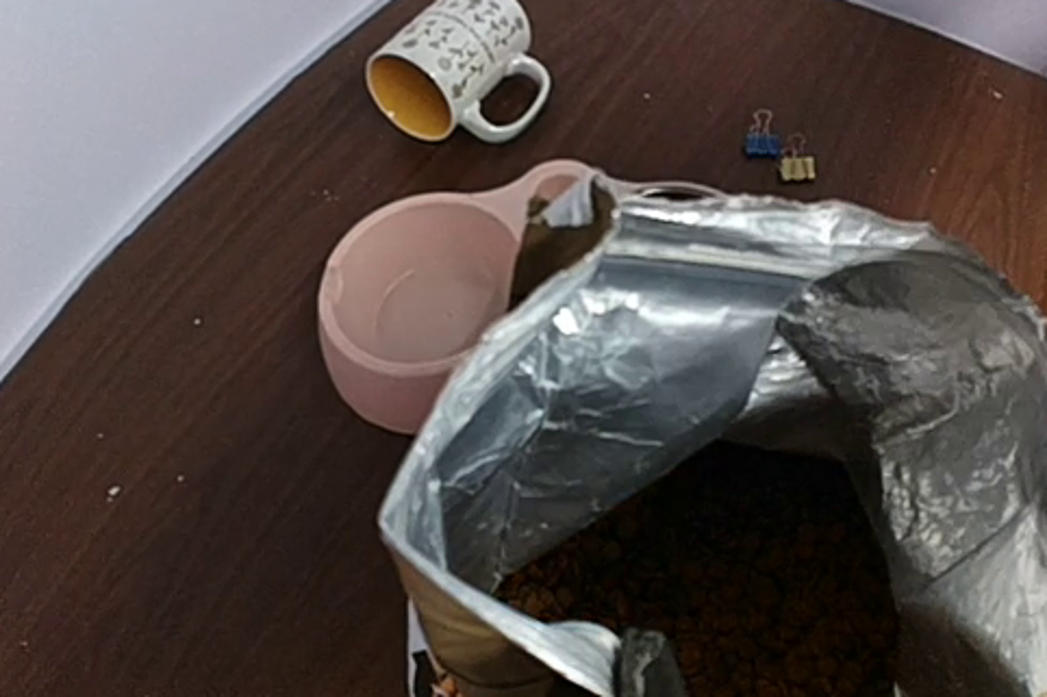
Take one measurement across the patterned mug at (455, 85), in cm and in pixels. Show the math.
True size ≈ 13.3 cm
Edge pixels: (405, 130), (527, 23)
Size in pixels = √((527 - 405)² + (130 - 23)²) = 162 px
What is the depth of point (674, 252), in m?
0.151
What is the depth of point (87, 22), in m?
0.445
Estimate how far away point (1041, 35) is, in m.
0.657
